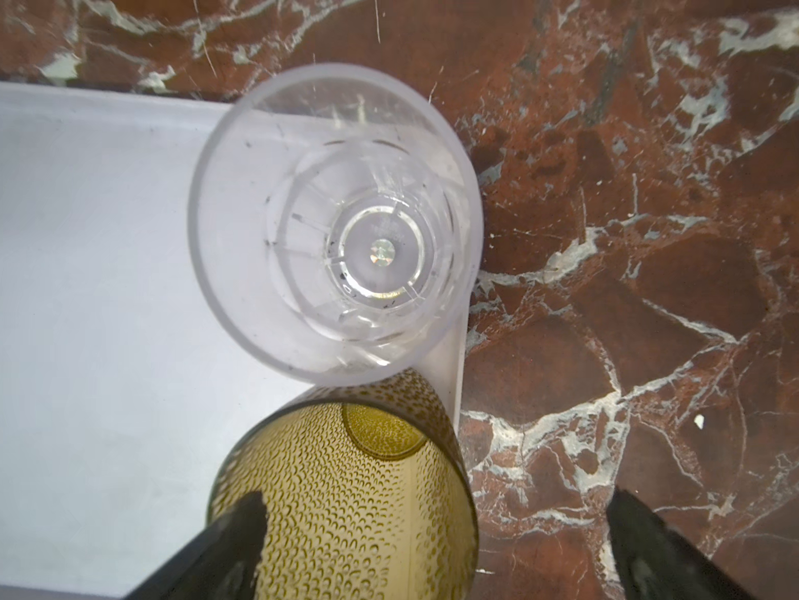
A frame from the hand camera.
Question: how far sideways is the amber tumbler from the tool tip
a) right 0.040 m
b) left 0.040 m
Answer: b

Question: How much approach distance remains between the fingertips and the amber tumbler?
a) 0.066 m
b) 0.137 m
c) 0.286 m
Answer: a

